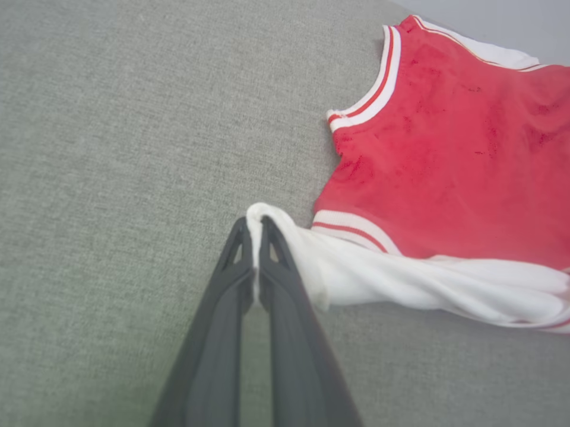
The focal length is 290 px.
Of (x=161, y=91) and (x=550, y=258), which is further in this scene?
(x=550, y=258)

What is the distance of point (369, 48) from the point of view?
25.7 centimetres

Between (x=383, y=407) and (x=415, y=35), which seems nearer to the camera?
(x=383, y=407)

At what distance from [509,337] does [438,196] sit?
0.09 m

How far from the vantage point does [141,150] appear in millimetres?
146

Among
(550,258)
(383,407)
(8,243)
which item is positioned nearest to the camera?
(8,243)

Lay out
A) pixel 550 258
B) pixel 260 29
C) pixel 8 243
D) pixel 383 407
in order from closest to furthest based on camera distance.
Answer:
pixel 8 243
pixel 383 407
pixel 550 258
pixel 260 29

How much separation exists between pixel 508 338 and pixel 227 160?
190 mm

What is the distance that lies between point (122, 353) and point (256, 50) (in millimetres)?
205

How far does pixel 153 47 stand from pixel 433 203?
8.06 inches

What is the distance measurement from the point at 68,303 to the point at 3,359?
0.03m

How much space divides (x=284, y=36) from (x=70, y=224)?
0.669 feet

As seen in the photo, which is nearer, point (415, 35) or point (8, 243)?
point (8, 243)

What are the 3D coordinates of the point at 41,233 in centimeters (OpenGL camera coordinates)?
(-10.6, -0.9, -11.9)

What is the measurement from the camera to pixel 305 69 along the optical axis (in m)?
0.21

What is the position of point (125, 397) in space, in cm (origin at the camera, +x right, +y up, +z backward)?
(-6.1, -7.1, -10.8)

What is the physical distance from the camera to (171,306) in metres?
0.12

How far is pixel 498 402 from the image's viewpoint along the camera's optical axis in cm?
15.5

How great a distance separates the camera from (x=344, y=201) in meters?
0.17

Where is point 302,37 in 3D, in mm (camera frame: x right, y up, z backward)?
(14, 145, -234)

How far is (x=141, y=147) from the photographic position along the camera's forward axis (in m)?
0.15

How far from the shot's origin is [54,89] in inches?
5.81

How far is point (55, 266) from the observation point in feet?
0.38
